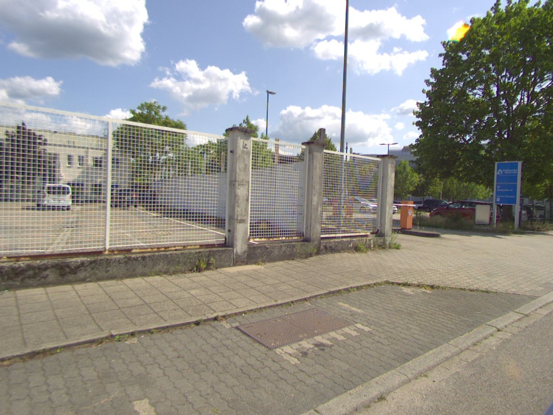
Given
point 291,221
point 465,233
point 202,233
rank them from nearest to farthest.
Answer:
point 202,233 → point 291,221 → point 465,233

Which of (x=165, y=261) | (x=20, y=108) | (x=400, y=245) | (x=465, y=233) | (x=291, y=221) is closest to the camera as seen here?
(x=20, y=108)

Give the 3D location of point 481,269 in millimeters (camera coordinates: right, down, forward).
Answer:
(4288, 1249, 7433)

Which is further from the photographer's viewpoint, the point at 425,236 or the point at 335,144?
the point at 335,144

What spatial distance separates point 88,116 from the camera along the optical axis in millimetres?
5156

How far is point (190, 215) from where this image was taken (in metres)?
6.06

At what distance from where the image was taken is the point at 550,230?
703 inches

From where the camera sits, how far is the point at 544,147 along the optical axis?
1977 centimetres

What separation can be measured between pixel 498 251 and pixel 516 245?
2144 millimetres

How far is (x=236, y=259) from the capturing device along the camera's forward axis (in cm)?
657

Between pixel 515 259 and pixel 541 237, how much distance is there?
7.39 metres

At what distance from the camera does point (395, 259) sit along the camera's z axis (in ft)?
25.9

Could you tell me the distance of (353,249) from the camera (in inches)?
337

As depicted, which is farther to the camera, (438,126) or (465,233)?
(438,126)

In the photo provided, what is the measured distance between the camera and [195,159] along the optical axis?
6.12 metres

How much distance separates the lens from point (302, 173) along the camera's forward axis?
24.9 ft

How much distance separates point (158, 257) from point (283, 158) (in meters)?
3.07

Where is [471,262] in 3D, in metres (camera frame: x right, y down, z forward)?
(4.45, 1.20, 8.12)

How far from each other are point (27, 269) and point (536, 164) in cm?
2484

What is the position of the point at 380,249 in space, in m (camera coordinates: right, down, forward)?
(2.60, 1.02, 8.94)

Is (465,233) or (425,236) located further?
(465,233)

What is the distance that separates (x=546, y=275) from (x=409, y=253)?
2.70 meters

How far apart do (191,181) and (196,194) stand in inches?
10.0
